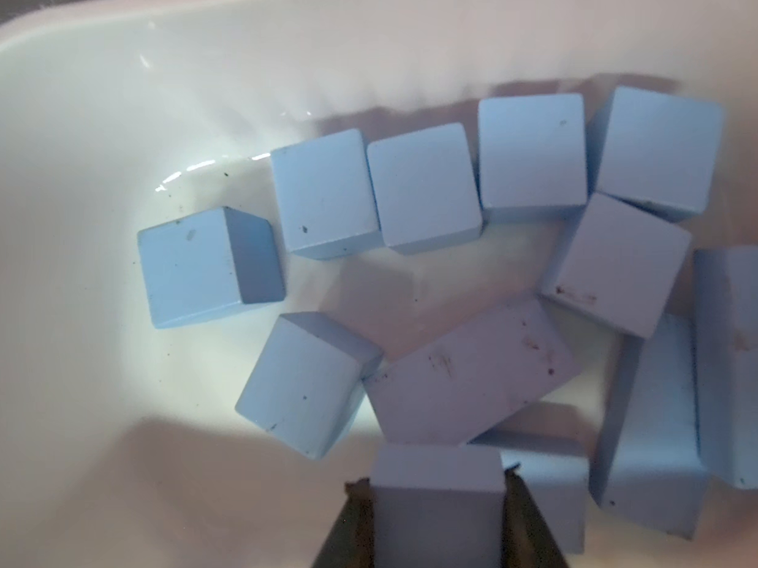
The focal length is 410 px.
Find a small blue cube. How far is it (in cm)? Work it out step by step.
Position in the image: (419, 165)
Edges: (376, 200), (475, 180)
Size in the image = √((475 - 376)² + (200 - 180)²) = 101 px
Actual size ≈ 2.9 cm
Depth = focal length · actual size / size in the image = 410 · 2.9 / 101 = 11.8 cm
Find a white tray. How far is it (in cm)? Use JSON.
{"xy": [92, 513], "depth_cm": 13.3}
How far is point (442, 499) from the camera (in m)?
0.084
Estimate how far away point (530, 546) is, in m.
0.073
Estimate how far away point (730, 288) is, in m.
0.109
